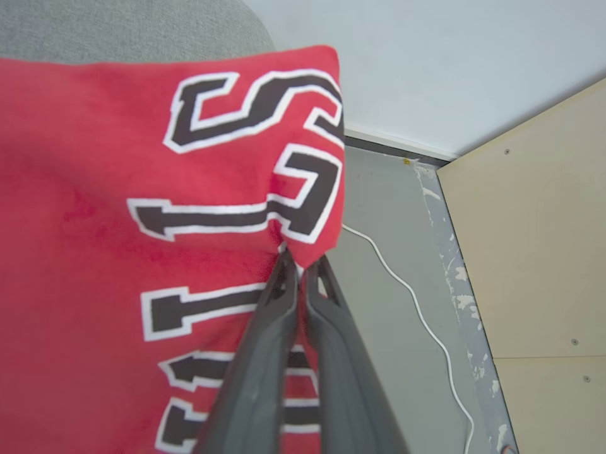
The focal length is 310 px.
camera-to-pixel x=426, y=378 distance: 0.62 m
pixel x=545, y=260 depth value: 0.63 m
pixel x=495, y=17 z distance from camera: 0.50 m
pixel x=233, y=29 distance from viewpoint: 0.28 m
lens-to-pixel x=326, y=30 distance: 0.48 m
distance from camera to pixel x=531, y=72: 0.61 m
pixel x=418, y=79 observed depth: 0.61 m
